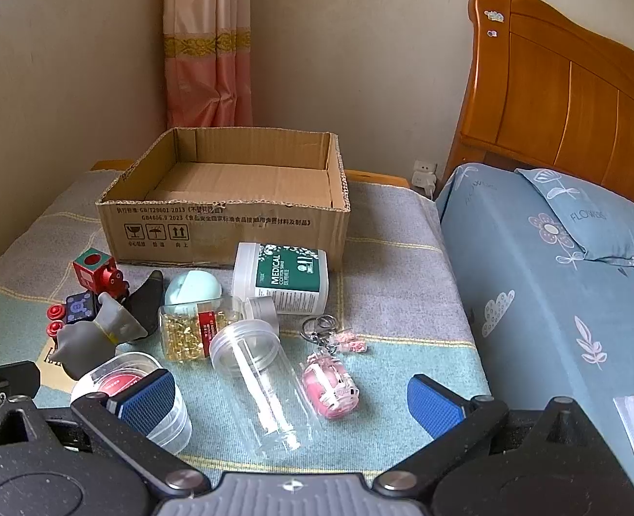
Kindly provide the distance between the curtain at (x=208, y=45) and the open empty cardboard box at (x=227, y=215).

68 cm

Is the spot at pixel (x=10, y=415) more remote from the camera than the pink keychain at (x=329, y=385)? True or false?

false

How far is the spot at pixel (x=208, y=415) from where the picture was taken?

24 cm

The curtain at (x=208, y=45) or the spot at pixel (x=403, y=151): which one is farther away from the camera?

the spot at pixel (x=403, y=151)

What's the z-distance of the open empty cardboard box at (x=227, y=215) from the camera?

33 cm

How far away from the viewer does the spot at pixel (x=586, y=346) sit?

49 cm

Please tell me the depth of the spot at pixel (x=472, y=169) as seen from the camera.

102 cm

